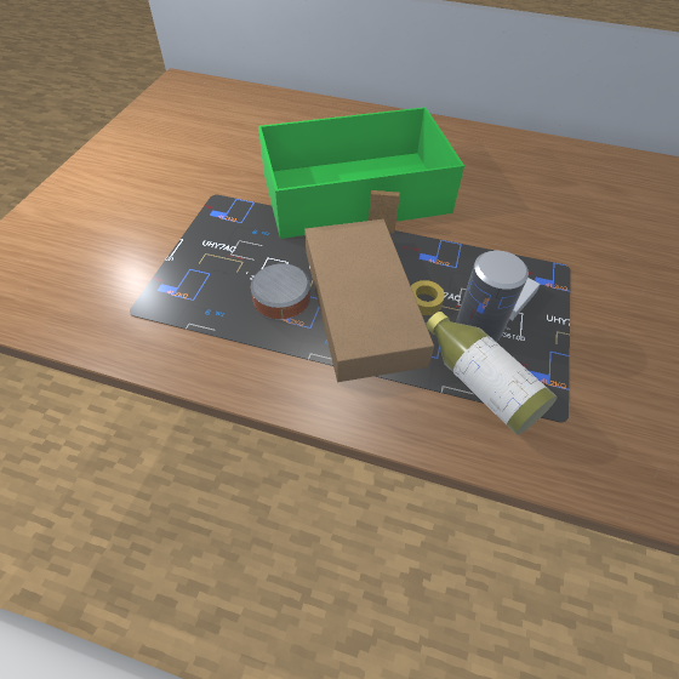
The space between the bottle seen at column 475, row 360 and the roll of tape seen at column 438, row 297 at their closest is 30 millimeters.
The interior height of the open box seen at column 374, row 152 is 89 millimeters.
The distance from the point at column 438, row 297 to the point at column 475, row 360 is 145 millimeters.
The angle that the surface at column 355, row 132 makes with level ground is 90 degrees.
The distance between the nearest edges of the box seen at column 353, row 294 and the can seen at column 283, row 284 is 9 millimeters.
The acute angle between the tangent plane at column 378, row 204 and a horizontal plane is 90 degrees.
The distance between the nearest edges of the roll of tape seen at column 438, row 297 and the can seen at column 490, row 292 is 28 millimeters.
